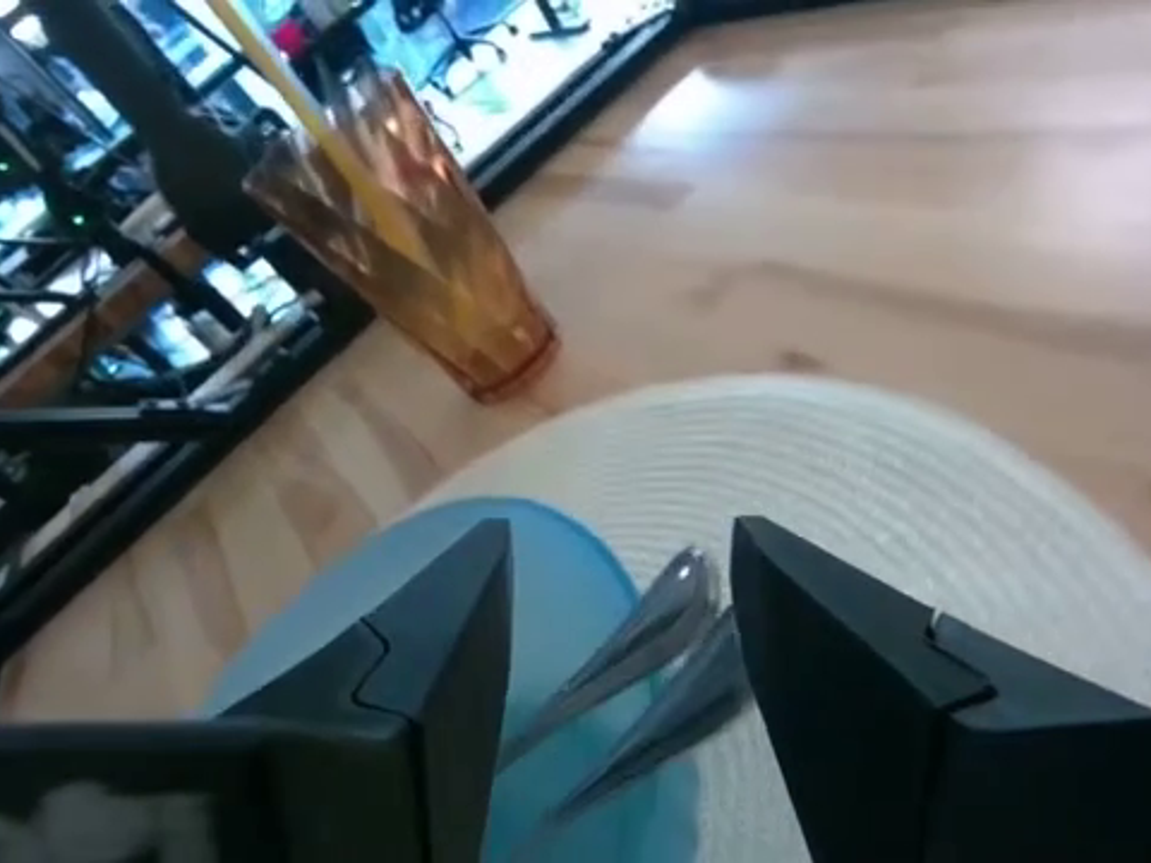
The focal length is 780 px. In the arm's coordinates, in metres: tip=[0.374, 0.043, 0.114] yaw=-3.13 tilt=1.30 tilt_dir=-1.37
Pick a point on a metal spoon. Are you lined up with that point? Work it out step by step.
Metal spoon: pixel (667, 624)
Where the gripper would land if it went straight down: below the picture
Gap right in the picture: about -0.024 m
Gap up in the picture: about 0.031 m
Picture right, in the arm's axes = (cos(yaw), sin(yaw)) = (cos(-3.13), sin(-3.13)) = (-1.000, -0.012)
Picture up, in the arm's axes = (-sin(yaw), cos(yaw)) = (0.012, -1.000)
Move = gap right * picture right + gap up * picture up = -0.024 * (-1.000, -0.012) + 0.031 * (0.012, -1.000) = (0.024, -0.031) m
New position = tip + move = (0.374, 0.043) + (0.024, -0.031) = (0.398, 0.012) m
Distance to move = sqrt(0.024^2 + (-0.031)^2) = 0.039 m
Lined up (within 0.02 m)? 0.039 >= 0.02, so no
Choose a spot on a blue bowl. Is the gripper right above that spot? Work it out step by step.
Blue bowl: pixel (576, 595)
Where the gripper would land if it went straight down: below the picture
Gap right in the picture: about -0.059 m
Gap up in the picture: about 0.067 m
Picture right, in the arm's axes = (cos(yaw), sin(yaw)) = (cos(-3.13), sin(-3.13)) = (-1.000, -0.012)
Picture up, in the arm's axes = (-sin(yaw), cos(yaw)) = (0.012, -1.000)
Move = gap right * picture right + gap up * picture up = -0.059 * (-1.000, -0.012) + 0.067 * (0.012, -1.000) = (0.060, -0.066) m
New position = tip + move = (0.374, 0.043) + (0.060, -0.066) = (0.434, -0.023) m
Distance to move = sqrt(0.060^2 + (-0.066)^2) = 0.089 m
Lined up (within 0.02 m)? 0.089 >= 0.02, so no
